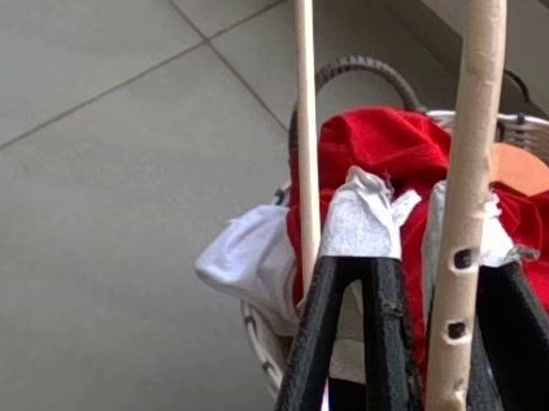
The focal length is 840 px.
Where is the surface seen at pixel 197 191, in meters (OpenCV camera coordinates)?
(-0.096, -0.017, 1.115)

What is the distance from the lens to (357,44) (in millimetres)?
1226

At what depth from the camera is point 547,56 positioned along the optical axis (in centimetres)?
95.7

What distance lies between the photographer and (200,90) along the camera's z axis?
1.20 metres

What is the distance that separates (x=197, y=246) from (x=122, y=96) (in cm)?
27.6

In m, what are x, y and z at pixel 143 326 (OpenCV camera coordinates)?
(-0.153, 0.146, 1.021)

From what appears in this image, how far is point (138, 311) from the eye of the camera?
103.2cm

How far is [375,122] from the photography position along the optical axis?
598mm

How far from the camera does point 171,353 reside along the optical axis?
99.8 centimetres

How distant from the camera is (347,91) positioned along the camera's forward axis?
1.18m

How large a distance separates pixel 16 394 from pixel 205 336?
8.93 inches

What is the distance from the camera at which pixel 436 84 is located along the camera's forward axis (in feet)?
3.82

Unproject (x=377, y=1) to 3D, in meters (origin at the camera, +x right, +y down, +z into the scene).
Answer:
(0.155, -0.299, 1.253)

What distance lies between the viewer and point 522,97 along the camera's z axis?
104.3cm
